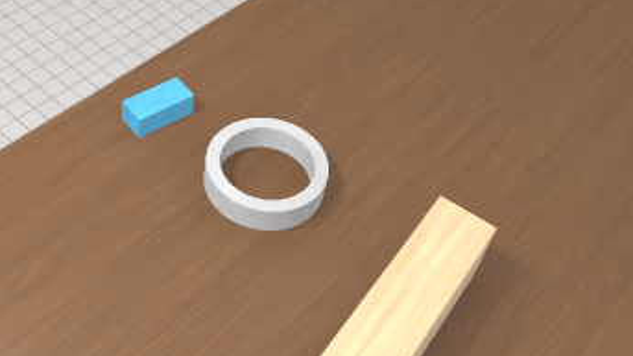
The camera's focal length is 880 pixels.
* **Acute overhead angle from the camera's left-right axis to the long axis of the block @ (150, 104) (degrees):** 41
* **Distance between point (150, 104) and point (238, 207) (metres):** 0.125
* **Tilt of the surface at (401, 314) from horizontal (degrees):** 0
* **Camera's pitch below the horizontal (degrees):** 49
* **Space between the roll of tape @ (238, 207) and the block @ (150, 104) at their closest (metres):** 0.045
